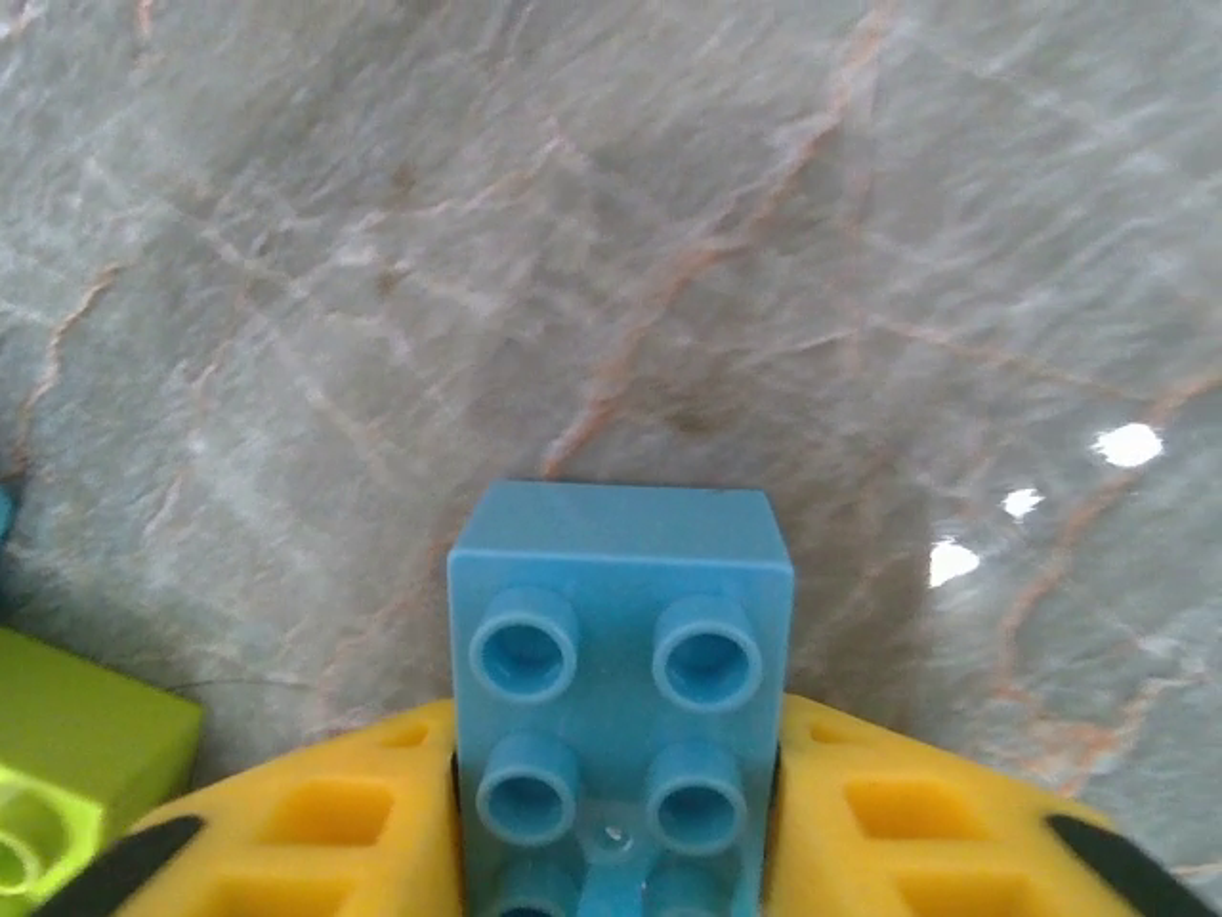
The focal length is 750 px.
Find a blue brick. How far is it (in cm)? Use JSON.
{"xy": [621, 612], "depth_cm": 6.9}
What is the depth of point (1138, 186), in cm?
7.1
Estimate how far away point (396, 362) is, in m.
0.086
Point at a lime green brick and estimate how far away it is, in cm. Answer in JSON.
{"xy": [96, 744], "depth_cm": 9.2}
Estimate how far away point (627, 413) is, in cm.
8.4
